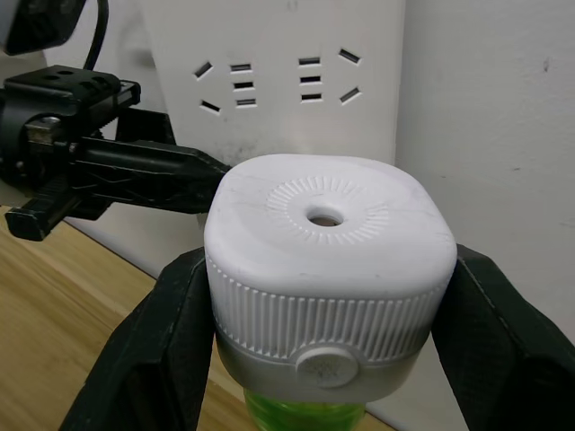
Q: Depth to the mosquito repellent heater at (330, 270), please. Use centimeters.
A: 6.7 centimeters
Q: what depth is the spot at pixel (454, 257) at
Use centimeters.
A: 7.6 centimeters
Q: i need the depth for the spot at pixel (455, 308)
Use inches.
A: 3.1 inches
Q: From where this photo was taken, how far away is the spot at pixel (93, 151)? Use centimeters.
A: 13.3 centimeters
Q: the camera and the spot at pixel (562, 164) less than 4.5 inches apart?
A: no
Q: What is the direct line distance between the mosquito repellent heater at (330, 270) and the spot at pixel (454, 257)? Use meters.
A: 0.029 meters
